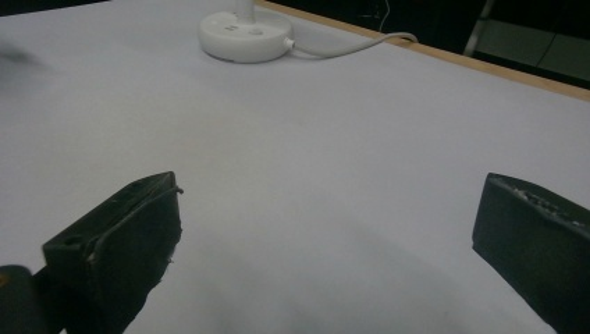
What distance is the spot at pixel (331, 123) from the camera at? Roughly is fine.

27 centimeters.

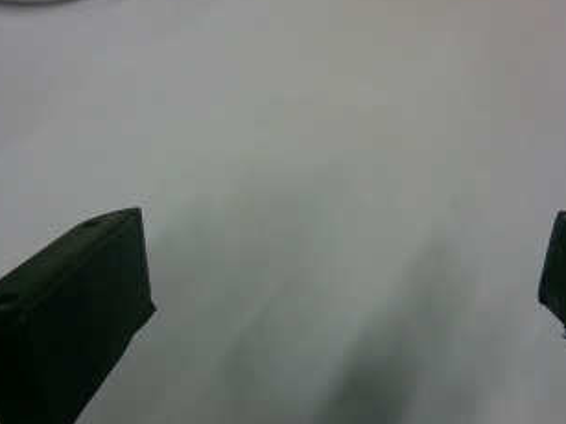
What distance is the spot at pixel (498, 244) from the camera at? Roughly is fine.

15 centimeters.

